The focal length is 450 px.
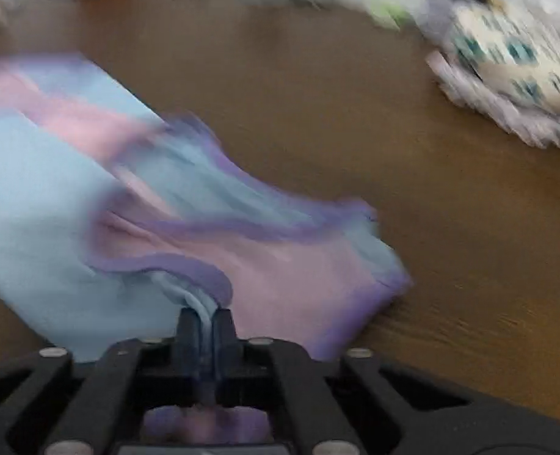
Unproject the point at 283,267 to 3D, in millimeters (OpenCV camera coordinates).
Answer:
(2, 18, 211)

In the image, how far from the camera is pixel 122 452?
5.4cm

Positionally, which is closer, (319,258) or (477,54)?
(319,258)

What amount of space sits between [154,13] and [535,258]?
1.775 ft

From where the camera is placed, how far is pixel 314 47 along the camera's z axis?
481mm

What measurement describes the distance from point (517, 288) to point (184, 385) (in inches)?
9.14

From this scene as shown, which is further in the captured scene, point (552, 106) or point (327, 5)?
point (327, 5)

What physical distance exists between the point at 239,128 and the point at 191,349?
26.2 cm

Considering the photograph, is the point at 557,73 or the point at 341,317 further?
the point at 557,73

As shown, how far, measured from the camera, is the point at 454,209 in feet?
0.982

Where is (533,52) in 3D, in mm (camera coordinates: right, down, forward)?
(253, -161, 369)

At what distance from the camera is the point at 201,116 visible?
35.0cm

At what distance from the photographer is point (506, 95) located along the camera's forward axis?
376mm

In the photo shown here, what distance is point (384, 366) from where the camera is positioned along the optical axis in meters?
0.086

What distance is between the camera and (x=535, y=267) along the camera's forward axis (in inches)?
10.45

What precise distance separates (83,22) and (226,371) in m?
0.585

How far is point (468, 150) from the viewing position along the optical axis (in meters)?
0.357
